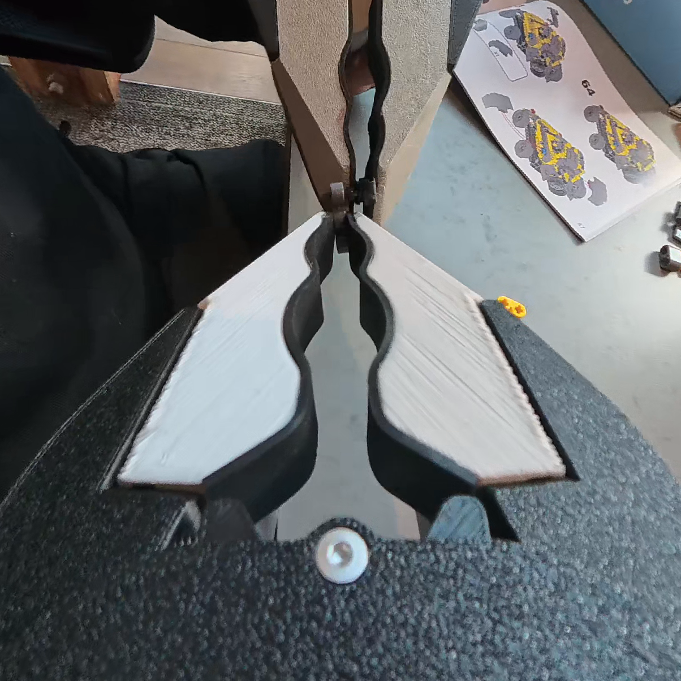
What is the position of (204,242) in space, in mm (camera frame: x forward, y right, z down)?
(306, -93, -70)

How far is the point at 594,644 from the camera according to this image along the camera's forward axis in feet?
0.166

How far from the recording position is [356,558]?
58 millimetres

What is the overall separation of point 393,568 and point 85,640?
1.25 inches

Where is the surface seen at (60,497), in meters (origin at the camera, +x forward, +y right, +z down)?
(0.066, -0.037, 0.020)

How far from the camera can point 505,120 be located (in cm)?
26.7

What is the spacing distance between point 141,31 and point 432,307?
29.2cm

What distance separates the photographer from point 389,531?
0.186 metres

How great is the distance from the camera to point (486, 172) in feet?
0.836

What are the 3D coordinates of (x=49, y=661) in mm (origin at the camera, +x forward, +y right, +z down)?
(50, -28, 30)

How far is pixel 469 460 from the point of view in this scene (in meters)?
0.070

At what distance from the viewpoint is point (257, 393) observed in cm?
7.9

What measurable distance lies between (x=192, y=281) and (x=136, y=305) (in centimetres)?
8.3

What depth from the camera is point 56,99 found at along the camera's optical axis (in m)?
0.947

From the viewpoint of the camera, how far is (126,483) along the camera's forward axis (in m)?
0.068
